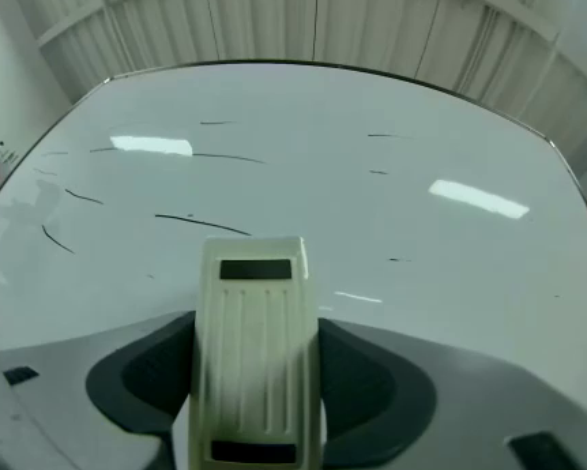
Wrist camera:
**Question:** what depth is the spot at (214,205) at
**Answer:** 16.5 centimetres or so.

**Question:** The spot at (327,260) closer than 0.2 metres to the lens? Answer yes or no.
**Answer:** Yes.

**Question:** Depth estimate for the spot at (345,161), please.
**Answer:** About 19.4 centimetres from the camera.

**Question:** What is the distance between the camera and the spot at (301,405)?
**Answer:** The depth is 8.3 centimetres.

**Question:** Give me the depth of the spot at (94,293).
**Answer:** I'd say 12.1 centimetres.

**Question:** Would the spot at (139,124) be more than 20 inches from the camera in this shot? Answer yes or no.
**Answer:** No.

